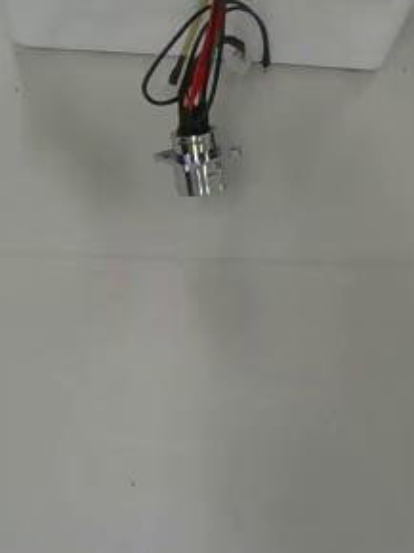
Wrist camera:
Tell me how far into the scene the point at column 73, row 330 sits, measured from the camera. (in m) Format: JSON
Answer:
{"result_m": 0.383}
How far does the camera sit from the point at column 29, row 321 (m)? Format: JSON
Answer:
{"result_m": 0.383}
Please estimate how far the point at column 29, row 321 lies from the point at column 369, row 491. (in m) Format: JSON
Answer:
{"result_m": 0.182}
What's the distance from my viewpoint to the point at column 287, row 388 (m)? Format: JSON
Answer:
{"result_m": 0.378}
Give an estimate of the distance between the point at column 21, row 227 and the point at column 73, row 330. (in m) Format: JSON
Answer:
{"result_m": 0.065}
